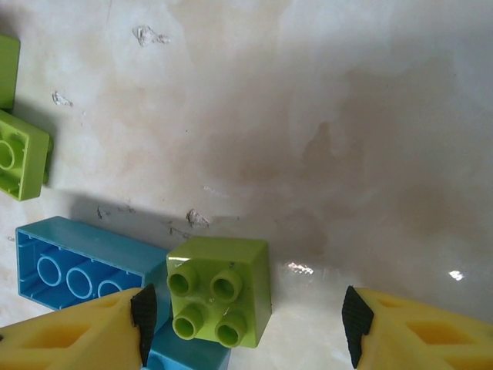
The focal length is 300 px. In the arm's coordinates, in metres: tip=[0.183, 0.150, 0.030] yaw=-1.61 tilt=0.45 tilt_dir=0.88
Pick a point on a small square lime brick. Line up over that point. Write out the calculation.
Small square lime brick: at (219, 297)
Going straight down, the gripper lands at: (254, 294)
Error right in the picture ≈ -0.010 m
Error up in the picture ≈ 0.000 m
Picture right, in the arm's axes = (cos(yaw), sin(yaw)) = (cos(-1.61), sin(-1.61)) = (-0.039, -0.999)
Picture up, in the arm's axes = (-sin(yaw), cos(yaw)) = (0.999, -0.039)
Move = error right × picture right + error up × picture up = -0.010 × (-0.039, -0.999) + 0.000 × (0.999, -0.039) = (0.000, 0.010) m
Target = tip + move = (0.183, 0.150) + (0.000, 0.010) = (0.183, 0.160) m
Distance to move = √(0.000² + 0.010²) = 0.010 m
Lined up before moving (within 0.02 m)? 0.010 < 0.02, so yes
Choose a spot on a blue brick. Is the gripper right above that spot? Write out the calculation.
Blue brick: at (77, 266)
Going straight down, the gripper lands at: (254, 294)
Error right in the picture ≈ -0.073 m
Error up in the picture ≈ -0.001 m
Picture right, in the arm's axes = (cos(yaw), sin(yaw)) = (cos(-1.61), sin(-1.61)) = (-0.039, -0.999)
Picture up, in the arm's axes = (-sin(yaw), cos(yaw)) = (0.999, -0.039)
Move = error right × picture right + error up × picture up = -0.073 × (-0.039, -0.999) + (-0.001) × (0.999, -0.039) = (0.002, 0.073) m
Target = tip + move = (0.183, 0.150) + (0.002, 0.073) = (0.185, 0.223) m
Distance to move = √(0.002² + 0.073²) = 0.073 m
Lined up (within 0.02 m)? 0.073 ≥ 0.02, so no
